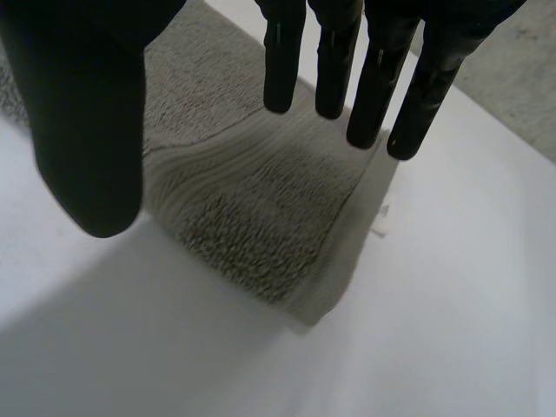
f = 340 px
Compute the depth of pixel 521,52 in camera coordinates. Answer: ~50.5 centimetres
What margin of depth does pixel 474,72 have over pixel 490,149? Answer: ~9.6 centimetres
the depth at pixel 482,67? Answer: ~53.7 centimetres
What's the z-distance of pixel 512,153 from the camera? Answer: ~48.2 centimetres
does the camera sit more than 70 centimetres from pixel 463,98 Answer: No
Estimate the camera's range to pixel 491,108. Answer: ~55.9 centimetres
